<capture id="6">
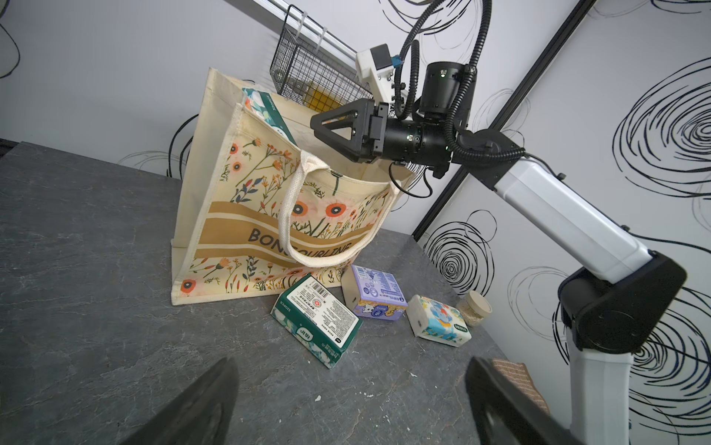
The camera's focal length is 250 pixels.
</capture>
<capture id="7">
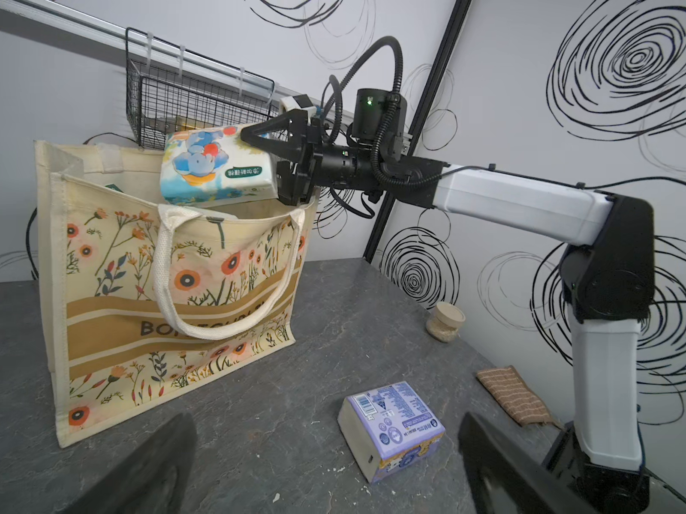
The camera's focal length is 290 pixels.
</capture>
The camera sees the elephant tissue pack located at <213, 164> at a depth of 35.4 centimetres.
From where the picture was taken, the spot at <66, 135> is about 48.2 centimetres away.
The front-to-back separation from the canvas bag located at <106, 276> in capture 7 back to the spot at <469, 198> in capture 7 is 9.2 centimetres.
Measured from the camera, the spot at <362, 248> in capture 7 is 111.0 centimetres away.
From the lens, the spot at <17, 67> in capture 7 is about 41.6 centimetres away.
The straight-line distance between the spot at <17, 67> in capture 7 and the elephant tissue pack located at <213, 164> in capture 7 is 37.7 centimetres.
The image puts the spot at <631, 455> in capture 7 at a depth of 38.4 centimetres.
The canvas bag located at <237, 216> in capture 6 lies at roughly 35.8 centimetres from the camera.
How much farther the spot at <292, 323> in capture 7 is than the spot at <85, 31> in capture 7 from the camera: 22.8 centimetres.
